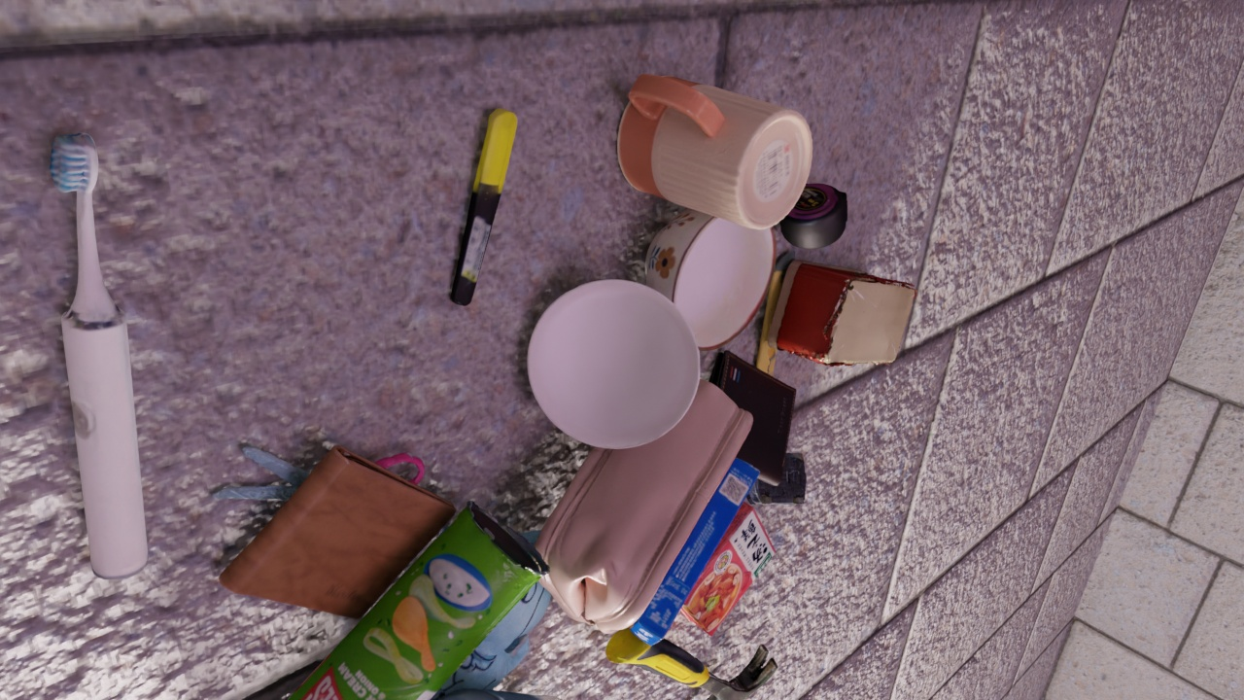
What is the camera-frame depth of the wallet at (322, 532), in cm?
54.6
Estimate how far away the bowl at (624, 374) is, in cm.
63.2
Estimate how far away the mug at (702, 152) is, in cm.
58.6
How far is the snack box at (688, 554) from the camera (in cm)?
74.2
